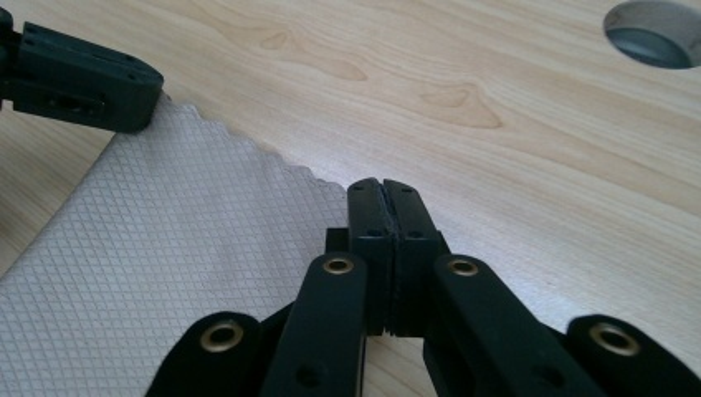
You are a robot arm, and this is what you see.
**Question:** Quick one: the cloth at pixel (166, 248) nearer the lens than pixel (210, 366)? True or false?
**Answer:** false

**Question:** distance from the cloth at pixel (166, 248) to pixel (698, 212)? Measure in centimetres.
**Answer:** Approximately 19.8 centimetres.

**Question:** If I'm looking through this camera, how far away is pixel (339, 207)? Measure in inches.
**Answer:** It's roughly 5.2 inches from the lens.

